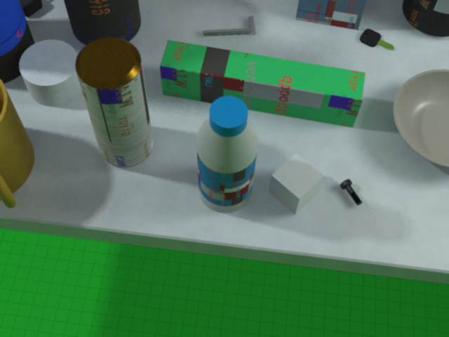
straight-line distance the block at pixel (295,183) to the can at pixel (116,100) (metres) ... 0.176
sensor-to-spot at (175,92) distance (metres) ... 0.649
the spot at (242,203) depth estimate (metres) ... 0.587
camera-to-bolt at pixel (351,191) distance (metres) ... 0.598
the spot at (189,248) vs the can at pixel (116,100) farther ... spot at (189,248)
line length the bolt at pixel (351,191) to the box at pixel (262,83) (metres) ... 0.132
